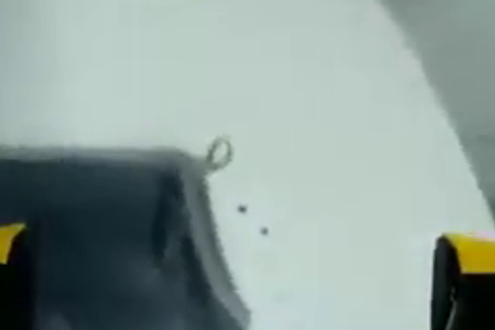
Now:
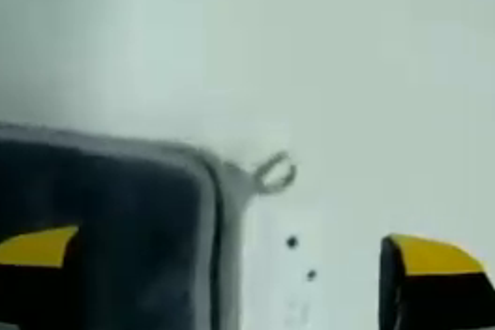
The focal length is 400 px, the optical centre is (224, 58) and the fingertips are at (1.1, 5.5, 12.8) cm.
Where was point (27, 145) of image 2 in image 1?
[33, 160]
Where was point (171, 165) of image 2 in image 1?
[152, 161]
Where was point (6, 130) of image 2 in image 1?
[11, 150]
